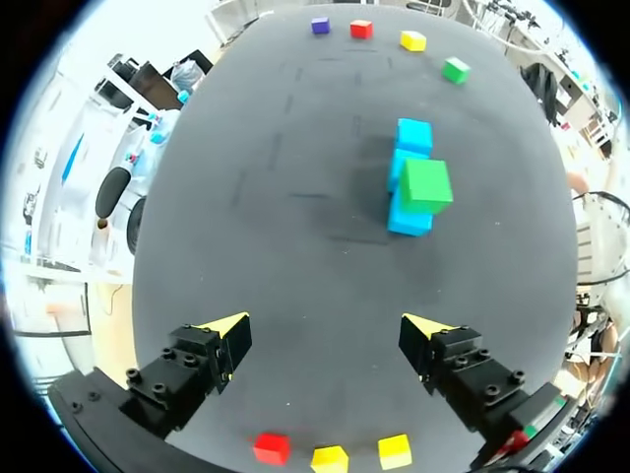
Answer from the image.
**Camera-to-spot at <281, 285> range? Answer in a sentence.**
The estimated depth of the spot at <281, 285> from the camera is 17.9 centimetres.

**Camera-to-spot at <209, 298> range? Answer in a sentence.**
The estimated depth of the spot at <209, 298> from the camera is 18.6 centimetres.

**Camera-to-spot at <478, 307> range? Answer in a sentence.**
The estimated depth of the spot at <478, 307> from the camera is 15.0 centimetres.

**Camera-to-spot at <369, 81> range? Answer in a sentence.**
The estimated depth of the spot at <369, 81> from the camera is 20.5 centimetres.

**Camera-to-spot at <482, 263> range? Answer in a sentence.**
The estimated depth of the spot at <482, 263> from the camera is 15.6 centimetres.

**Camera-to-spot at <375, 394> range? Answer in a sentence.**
The estimated depth of the spot at <375, 394> from the camera is 15.1 centimetres.

